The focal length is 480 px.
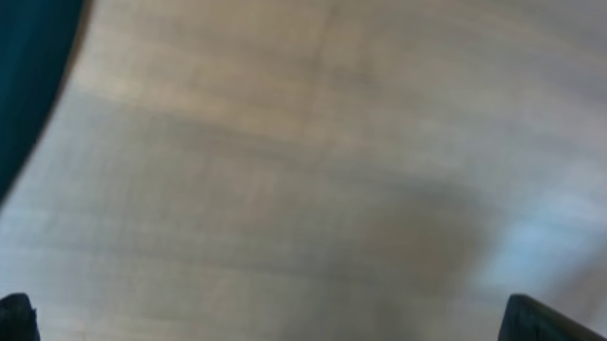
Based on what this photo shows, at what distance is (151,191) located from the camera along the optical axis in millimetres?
268

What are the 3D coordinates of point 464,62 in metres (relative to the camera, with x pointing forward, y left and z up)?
(0.364, -0.120, 0.081)

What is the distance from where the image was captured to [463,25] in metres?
0.366

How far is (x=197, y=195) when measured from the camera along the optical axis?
0.278m

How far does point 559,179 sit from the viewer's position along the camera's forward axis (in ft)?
1.280

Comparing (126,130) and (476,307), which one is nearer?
(126,130)

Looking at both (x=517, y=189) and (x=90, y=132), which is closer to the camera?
(x=90, y=132)

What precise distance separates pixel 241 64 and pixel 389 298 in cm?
18.0

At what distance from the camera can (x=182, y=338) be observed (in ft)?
0.882

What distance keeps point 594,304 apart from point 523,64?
0.646ft

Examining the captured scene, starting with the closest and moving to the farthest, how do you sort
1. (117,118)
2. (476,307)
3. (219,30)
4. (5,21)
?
(5,21)
(117,118)
(219,30)
(476,307)

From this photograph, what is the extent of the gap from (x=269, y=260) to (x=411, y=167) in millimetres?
119

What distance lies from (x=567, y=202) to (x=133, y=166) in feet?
1.083

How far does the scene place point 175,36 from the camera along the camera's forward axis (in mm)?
280

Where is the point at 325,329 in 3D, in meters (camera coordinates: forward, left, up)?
(0.303, -0.013, -0.098)

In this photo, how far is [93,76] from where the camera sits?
0.260 metres

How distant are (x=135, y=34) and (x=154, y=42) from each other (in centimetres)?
1.2

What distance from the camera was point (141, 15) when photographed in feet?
0.895

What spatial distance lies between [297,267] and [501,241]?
16.2 cm

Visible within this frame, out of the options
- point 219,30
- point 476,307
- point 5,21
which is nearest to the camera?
point 5,21

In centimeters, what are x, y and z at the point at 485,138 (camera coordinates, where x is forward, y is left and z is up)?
(36.5, -13.5, 2.5)

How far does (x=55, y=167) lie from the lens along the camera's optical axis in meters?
0.249

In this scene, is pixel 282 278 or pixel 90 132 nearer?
pixel 90 132
